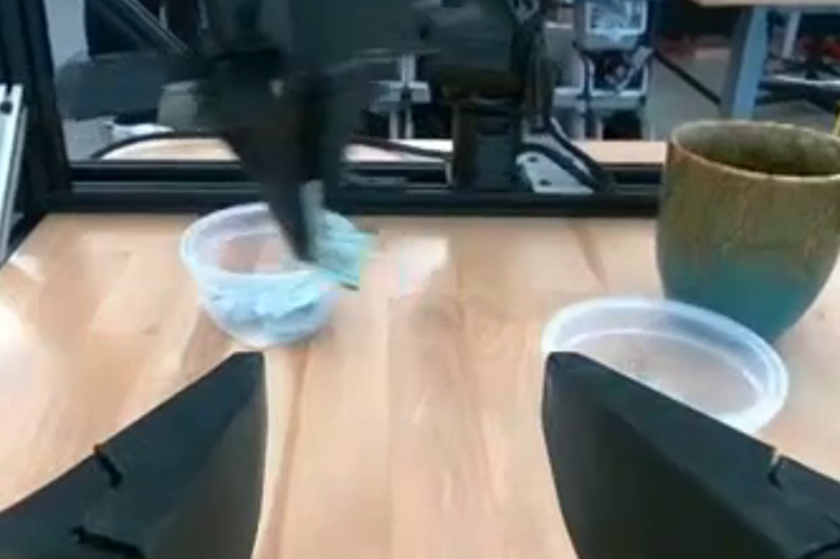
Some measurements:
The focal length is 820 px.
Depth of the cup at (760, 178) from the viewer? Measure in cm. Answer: about 40.8cm
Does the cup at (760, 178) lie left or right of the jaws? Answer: right
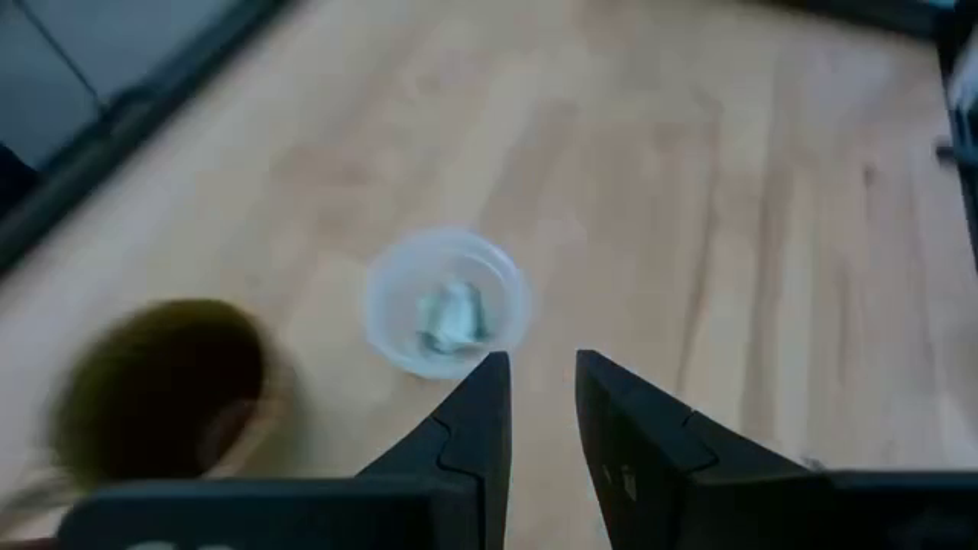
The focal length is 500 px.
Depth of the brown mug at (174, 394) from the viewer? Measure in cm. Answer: about 27.8cm
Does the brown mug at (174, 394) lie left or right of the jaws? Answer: left
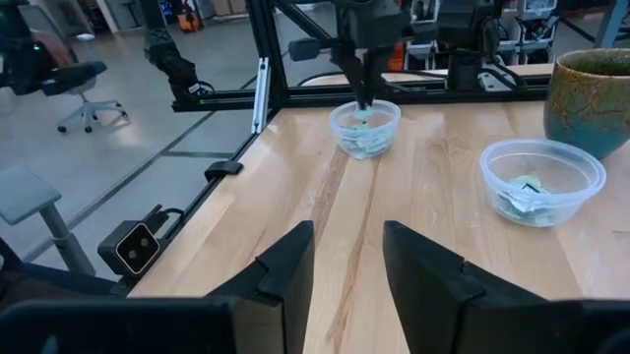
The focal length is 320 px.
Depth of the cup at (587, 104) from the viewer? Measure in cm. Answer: about 34.1cm
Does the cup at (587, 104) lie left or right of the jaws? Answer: right
